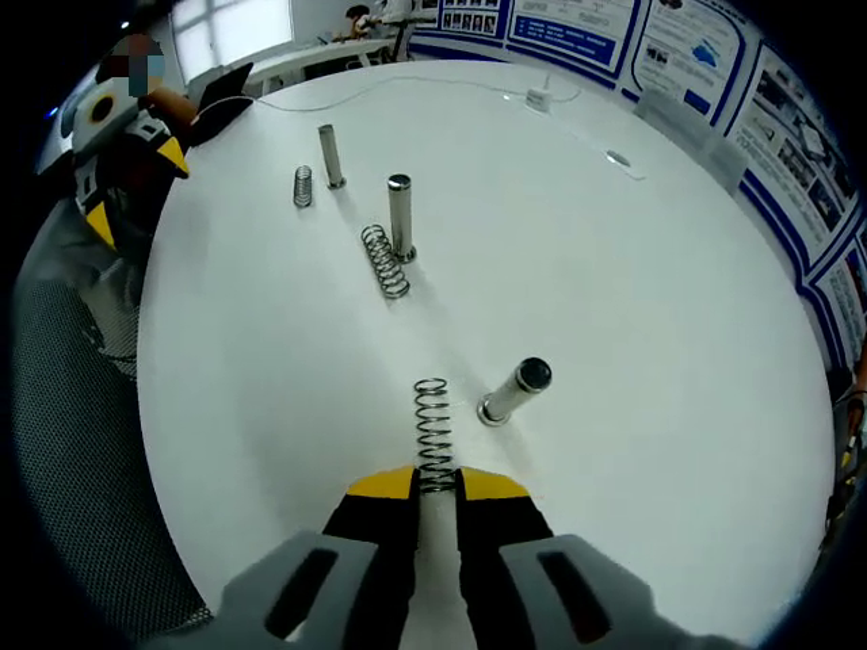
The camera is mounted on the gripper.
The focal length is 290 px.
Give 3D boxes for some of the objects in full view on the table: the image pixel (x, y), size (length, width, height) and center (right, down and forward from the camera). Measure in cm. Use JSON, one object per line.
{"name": "silver metal pin", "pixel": [531, 377], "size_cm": [1.3, 1.3, 5.9], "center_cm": [2.9, 3.0, 10.9]}

